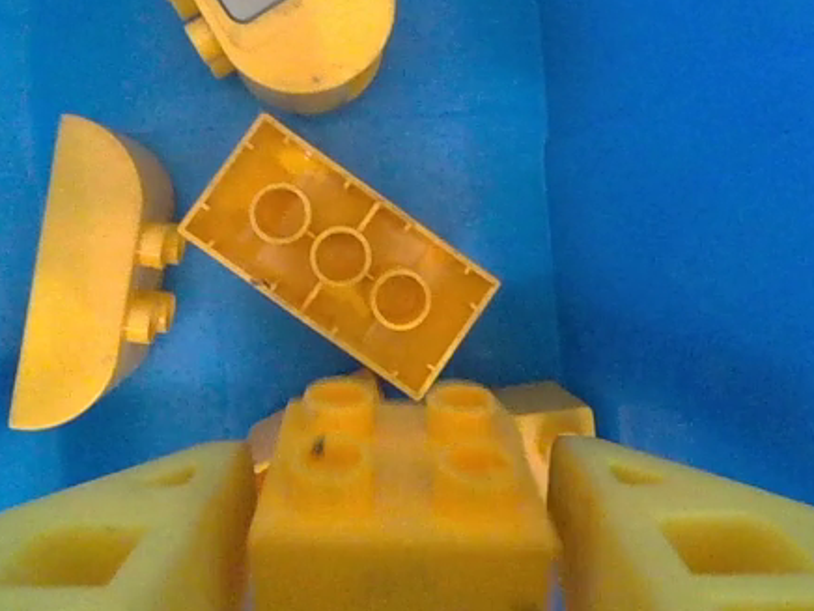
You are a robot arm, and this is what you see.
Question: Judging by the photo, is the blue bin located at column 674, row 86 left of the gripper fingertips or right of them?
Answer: right

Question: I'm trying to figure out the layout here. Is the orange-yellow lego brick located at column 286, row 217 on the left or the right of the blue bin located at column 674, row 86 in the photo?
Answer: left

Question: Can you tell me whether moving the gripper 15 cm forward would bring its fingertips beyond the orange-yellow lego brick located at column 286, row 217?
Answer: yes

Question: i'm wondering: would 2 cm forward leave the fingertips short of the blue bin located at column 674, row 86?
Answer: yes

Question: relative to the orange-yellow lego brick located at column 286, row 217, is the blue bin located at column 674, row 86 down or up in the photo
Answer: up

